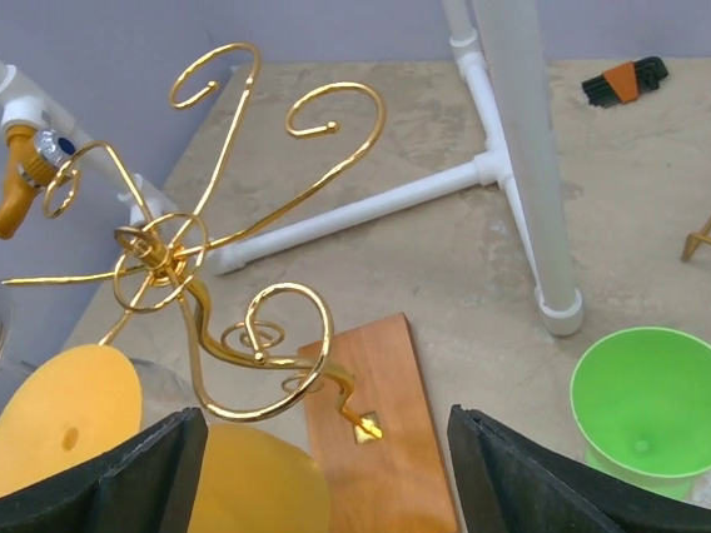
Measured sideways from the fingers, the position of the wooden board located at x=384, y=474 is 0.047 m to the right.
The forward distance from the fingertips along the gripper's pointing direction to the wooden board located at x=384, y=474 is 0.139 m.
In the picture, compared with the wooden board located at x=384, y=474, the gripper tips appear higher.
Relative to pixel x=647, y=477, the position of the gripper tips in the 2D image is higher.
